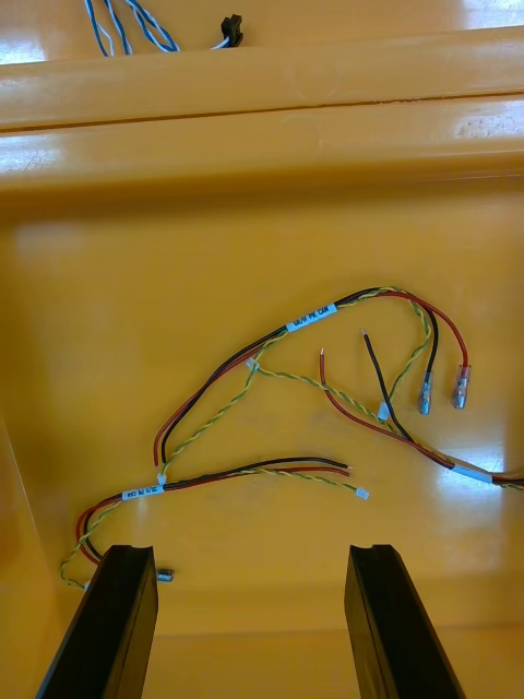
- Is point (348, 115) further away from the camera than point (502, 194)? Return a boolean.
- False
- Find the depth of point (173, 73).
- The z-distance from the camera to point (173, 73) is 11.4 centimetres.
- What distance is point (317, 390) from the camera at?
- Point (317, 390) lies at roughly 21.4 centimetres from the camera.
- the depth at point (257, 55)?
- In camera coordinates, point (257, 55) has a depth of 11.4 centimetres.
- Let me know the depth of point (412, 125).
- Point (412, 125) is at a depth of 11.8 centimetres.
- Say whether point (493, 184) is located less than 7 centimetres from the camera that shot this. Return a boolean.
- False
